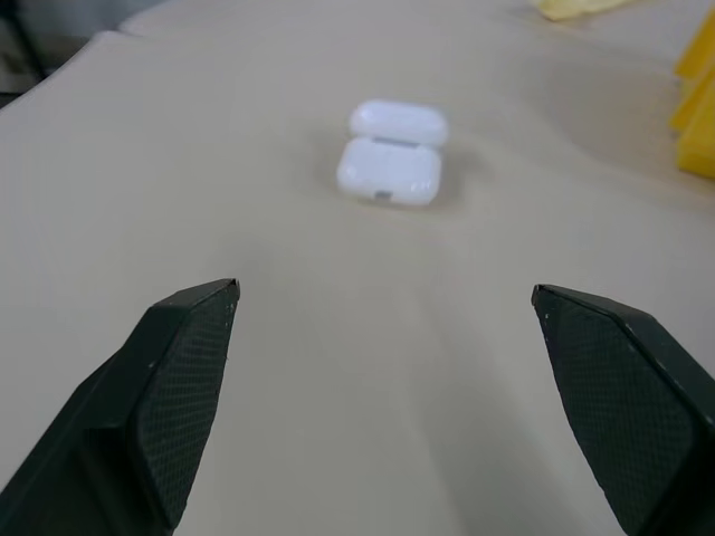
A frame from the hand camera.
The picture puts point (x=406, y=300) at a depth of 174 mm.
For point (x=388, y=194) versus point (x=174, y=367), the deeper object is point (x=388, y=194).
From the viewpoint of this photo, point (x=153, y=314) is 73 mm away.
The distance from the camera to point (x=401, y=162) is 219 mm.
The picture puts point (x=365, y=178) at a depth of 218 mm.
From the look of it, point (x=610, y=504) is 70 mm from the camera.
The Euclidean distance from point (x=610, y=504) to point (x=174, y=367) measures 74 mm.
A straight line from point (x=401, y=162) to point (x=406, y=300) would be 81 mm long.
